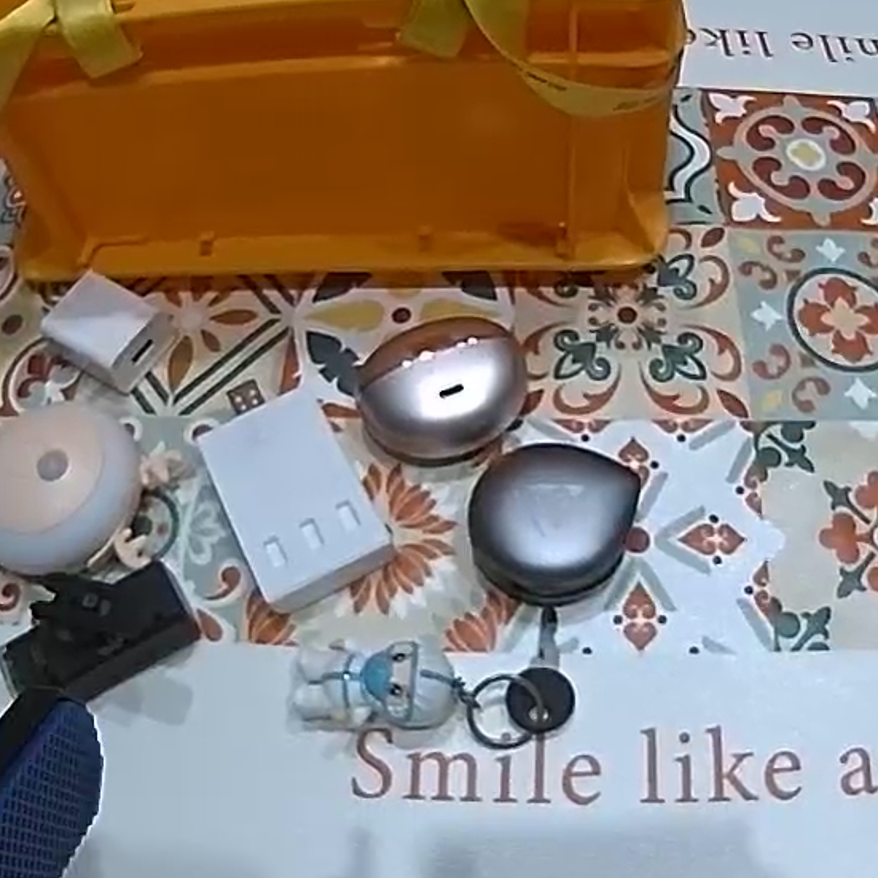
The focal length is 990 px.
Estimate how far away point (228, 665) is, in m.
0.322
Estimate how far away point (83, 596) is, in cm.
29.7
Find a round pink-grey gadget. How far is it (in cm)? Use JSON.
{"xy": [54, 493], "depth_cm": 32.5}
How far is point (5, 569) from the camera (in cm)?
34.3
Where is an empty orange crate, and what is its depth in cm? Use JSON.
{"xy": [330, 118], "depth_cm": 34.0}
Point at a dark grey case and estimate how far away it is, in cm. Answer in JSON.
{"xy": [548, 517], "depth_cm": 32.0}
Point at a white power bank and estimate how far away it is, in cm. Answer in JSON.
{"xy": [298, 501], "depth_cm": 33.7}
